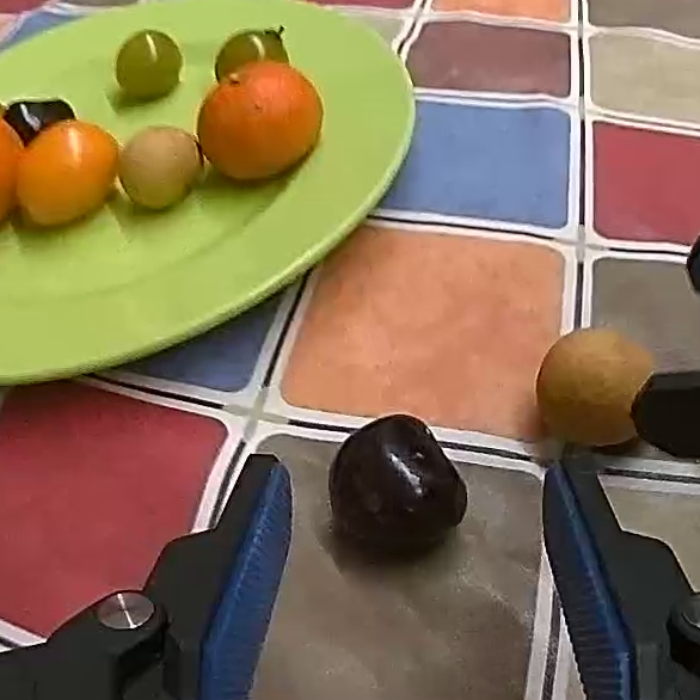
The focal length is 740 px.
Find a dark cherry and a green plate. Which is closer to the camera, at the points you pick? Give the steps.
Dark cherry: pixel (400, 497), depth: about 13.8 cm
Green plate: pixel (16, 302), depth: about 19.3 cm
Comparison: 13.8 < 19.3
Closer: dark cherry
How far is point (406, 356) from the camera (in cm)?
18.7
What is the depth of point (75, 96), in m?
0.279
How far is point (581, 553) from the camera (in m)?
0.093
